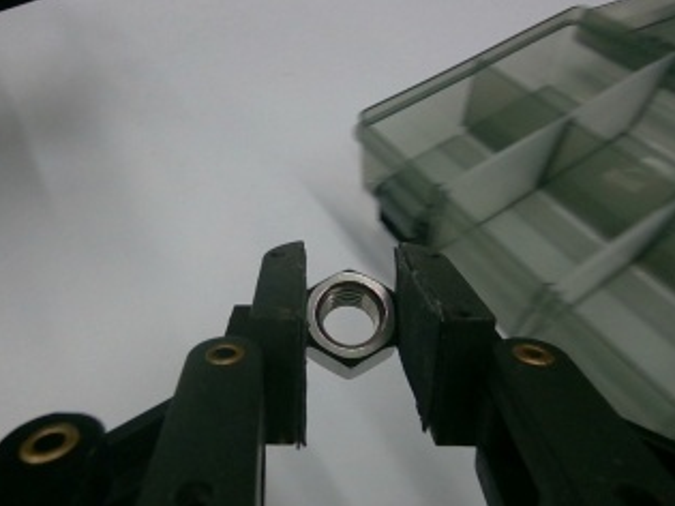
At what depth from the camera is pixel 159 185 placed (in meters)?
0.23

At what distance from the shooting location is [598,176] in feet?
0.60

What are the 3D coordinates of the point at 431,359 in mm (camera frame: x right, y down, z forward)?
(15, 17, 76)

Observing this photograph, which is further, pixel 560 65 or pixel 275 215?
pixel 560 65

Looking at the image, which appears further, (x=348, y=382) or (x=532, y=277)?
(x=348, y=382)

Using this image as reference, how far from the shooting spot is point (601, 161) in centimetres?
18.0

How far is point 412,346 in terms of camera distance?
3.45 inches

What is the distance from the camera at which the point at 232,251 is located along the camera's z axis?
7.96 inches

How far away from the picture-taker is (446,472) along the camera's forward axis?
0.498 ft

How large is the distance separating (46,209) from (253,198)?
10.3 cm

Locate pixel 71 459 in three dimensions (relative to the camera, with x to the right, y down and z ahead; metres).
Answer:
(-0.032, 0.025, 0.053)

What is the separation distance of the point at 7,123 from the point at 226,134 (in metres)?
0.13

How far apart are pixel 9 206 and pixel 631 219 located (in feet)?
0.91

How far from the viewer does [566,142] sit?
0.617ft

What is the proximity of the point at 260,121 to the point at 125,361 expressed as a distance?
14.1 centimetres

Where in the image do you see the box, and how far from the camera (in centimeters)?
(596,179), 18.5 centimeters

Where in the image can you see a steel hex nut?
(350, 314)

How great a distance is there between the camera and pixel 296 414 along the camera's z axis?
2.99 inches

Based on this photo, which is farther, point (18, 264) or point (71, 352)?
point (18, 264)
